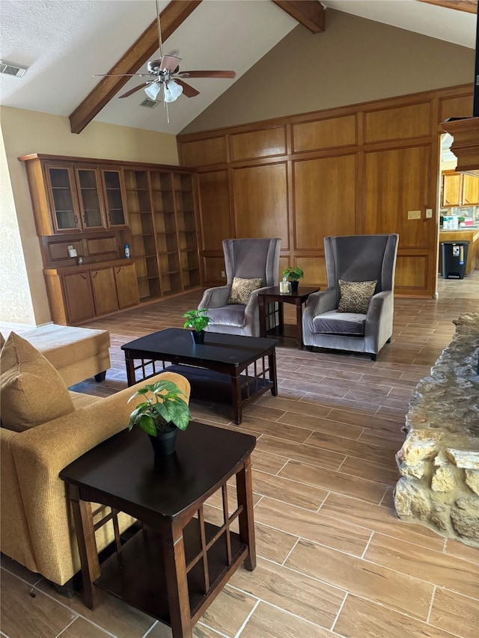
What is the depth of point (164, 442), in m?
1.478
